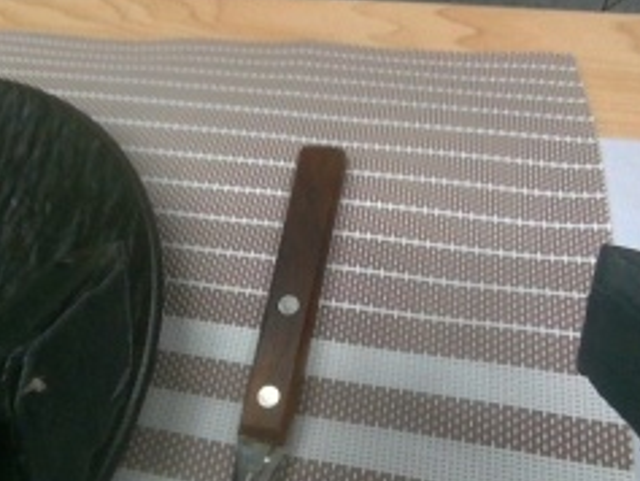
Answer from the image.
In terms of distance to the camera, which is greater: the fork at (284,314) or pixel (225,214)? pixel (225,214)
Compute the norm of the vector from the striped mat at (482,260) to pixel (355,44). I need it in mm. Number only. 133
Check: pixel (627,344) nearer than 40 mm to camera? no
